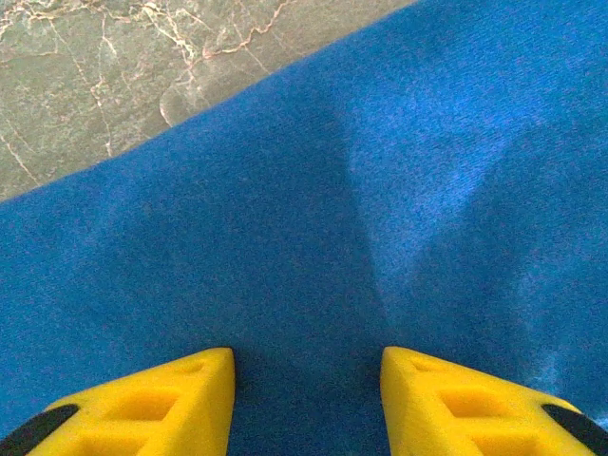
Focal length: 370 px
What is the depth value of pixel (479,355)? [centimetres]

Estimated at 9.2cm.

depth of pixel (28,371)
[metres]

About 0.098m from the camera.

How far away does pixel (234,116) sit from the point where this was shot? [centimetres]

I'd estimate 9.1cm.

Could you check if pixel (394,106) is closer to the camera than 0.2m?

Yes

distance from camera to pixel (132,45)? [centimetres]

About 9.5cm from the camera.

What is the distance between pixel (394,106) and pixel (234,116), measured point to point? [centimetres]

My estimate is 3.9cm.

